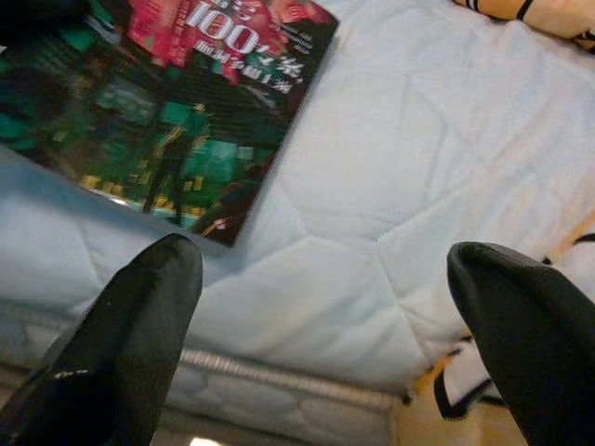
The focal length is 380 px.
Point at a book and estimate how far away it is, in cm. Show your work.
Location: (158, 102)
Endpoints: (55, 26), (283, 135)
Apparent span = √((283 - 55)² + (135 - 26)²) = 253 px
True span ≈ 13.7 cm
Depth = focal length · true span / apparent span = 380 · 13.7 / 253 = 20.6 cm
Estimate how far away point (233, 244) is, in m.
0.188
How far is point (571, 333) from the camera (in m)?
0.062
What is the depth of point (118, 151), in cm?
19.5
